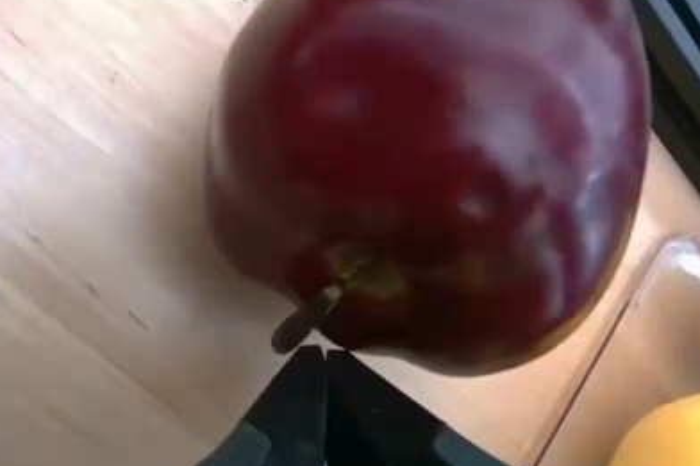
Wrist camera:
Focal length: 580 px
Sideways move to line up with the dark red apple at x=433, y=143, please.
Just about 1.0 cm to the right.
